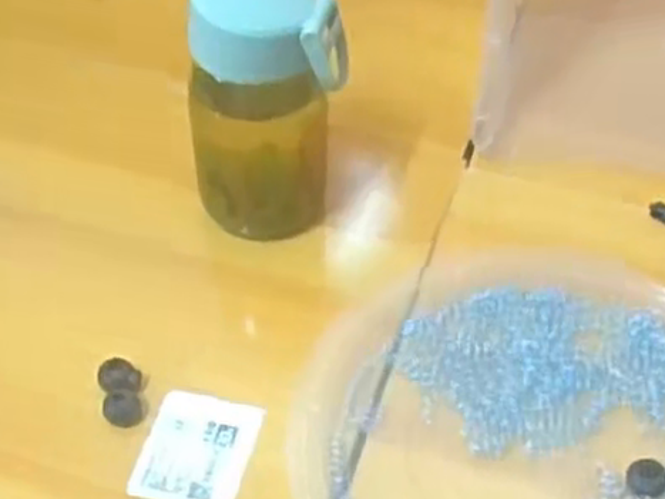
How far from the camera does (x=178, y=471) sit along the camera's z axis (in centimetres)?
45.4

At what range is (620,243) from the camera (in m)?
0.550

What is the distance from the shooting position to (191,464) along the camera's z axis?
0.456m

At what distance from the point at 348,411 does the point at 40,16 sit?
0.403 meters

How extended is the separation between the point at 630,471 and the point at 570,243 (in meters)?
0.147

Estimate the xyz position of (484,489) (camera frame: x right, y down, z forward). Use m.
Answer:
(0.069, 0.108, 0.442)

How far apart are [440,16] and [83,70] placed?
252 mm

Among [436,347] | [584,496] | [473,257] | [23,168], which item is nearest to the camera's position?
[584,496]

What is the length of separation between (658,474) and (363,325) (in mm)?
158

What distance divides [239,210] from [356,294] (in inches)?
3.07

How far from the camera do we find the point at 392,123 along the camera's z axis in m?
0.618

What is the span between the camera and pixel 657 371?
48.2 centimetres

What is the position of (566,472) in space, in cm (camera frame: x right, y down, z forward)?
(10.6, 10.2, 44.7)

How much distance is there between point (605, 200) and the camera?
57.3 cm

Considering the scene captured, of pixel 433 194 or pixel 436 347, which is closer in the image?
pixel 436 347

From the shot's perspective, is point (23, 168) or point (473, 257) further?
point (23, 168)

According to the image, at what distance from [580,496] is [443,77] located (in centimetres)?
31.2

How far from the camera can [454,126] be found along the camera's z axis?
61.9 centimetres

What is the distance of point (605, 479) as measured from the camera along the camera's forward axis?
1.459ft

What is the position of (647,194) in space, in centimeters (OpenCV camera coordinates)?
(18.2, -3.1, 57.5)

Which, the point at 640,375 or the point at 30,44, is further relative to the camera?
the point at 30,44

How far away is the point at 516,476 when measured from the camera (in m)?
0.446

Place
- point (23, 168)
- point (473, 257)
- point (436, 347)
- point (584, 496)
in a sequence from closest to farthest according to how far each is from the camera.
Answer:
point (584, 496) → point (436, 347) → point (473, 257) → point (23, 168)
